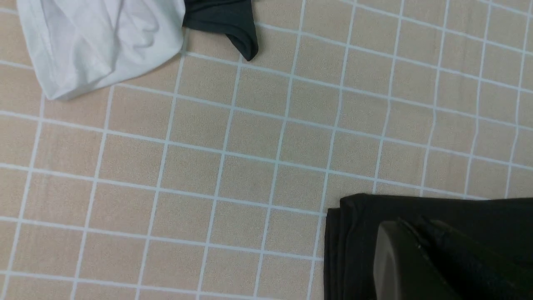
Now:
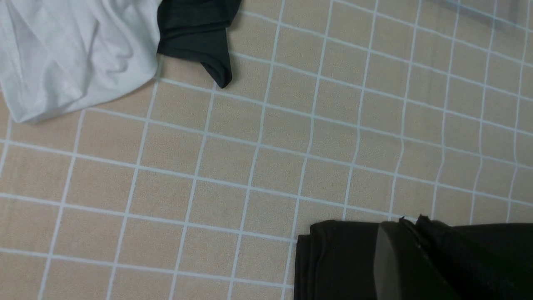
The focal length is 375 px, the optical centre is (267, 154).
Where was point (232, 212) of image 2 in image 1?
[260, 186]
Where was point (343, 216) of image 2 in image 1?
[373, 190]
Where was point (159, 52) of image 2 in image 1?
[184, 26]
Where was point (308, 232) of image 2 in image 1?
[337, 206]
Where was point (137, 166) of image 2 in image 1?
[166, 141]
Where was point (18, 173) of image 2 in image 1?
[53, 150]
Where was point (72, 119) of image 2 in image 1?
[102, 96]
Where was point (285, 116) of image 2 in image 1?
[313, 88]
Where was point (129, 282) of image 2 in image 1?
[163, 254]
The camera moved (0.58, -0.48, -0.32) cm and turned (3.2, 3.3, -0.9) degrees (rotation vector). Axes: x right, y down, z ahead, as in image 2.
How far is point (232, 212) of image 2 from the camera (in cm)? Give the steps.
Match in image 1: (260, 186)
Lens distortion: small
With the camera's turn undone = (260, 186) rotated by (-3.2, -3.3, 0.9) degrees = (238, 207)
Shift in x = 238 - 232 = 6 px, too small to triangulate
Estimated depth ≈ 32.6 cm
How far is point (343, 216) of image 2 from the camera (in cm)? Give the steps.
Match in image 1: (373, 190)
Lens distortion: small
With the camera's turn undone = (373, 190) rotated by (-3.2, -3.3, 0.9) degrees = (350, 212)
Shift in x = 350 - 343 = 7 px, too small to triangulate
Estimated depth ≈ 35.3 cm
